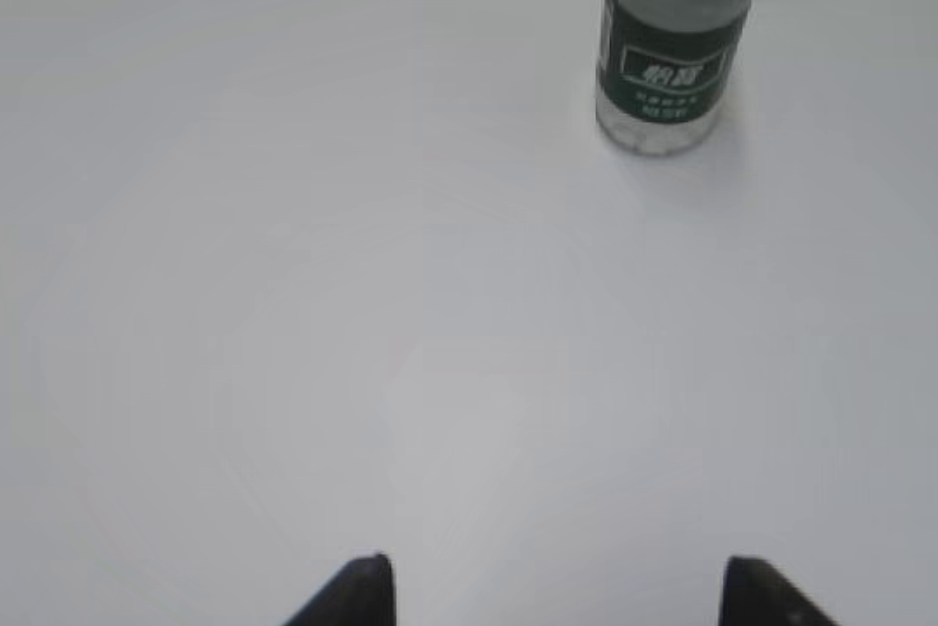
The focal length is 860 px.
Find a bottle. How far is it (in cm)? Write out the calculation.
Location: (668, 51)
Edge pixels: (598, 77), (727, 77)
Size in pixels = 727 - 598 = 129 px
True size ≈ 5.5 cm
Distance = focal length × true size / size in pixels = 860 × 5.5 / 129 = 36.7 cm
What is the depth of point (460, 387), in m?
0.355
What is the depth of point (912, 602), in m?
0.320
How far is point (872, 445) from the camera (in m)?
0.344
